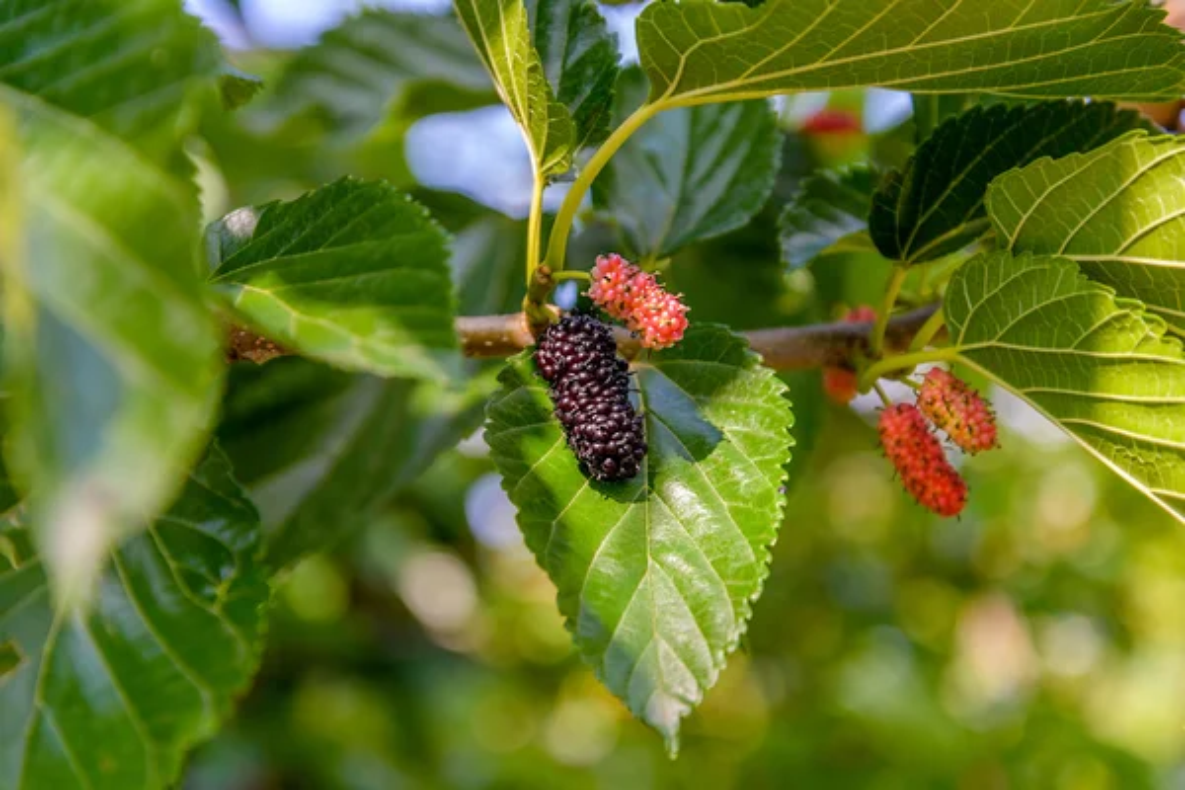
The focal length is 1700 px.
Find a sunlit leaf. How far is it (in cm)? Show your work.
Position in the image: (660, 520)
Endpoints: (668, 350), (668, 745)
Apparent size = 745 - 350 = 395 px
True size ≈ 5.7 cm
Distance = focal length * true size / apparent size = 1700 * 5.7 / 395 = 24.5 cm
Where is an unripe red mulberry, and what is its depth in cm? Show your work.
Position in the image: (921, 461)
Endpoints: (889, 407), (956, 514)
Apparent size = sqrt((956 - 889)^2 + (514 - 407)^2) = 126 px
True size ≈ 2.0 cm
Distance = focal length * true size / apparent size = 1700 * 2.0 / 126 = 27.0 cm
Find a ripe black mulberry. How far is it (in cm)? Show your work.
Position in the image: (591, 397)
Endpoints: (563, 318), (623, 478)
Apparent size = sqrt((623 - 563)^2 + (478 - 318)^2) = 171 px
True size ≈ 2.4 cm
Distance = focal length * true size / apparent size = 1700 * 2.4 / 171 = 23.9 cm
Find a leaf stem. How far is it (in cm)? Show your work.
Position in the image: (587, 182)
Endpoints: (546, 261), (642, 105)
Apparent size = sqrt((642 - 546)^2 + (261 - 105)^2) = 183 px
True size ≈ 2.8 cm
Distance = focal length * true size / apparent size = 1700 * 2.8 / 183 = 26.0 cm
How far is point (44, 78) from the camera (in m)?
0.197
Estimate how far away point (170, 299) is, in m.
0.163
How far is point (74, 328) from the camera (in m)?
0.160
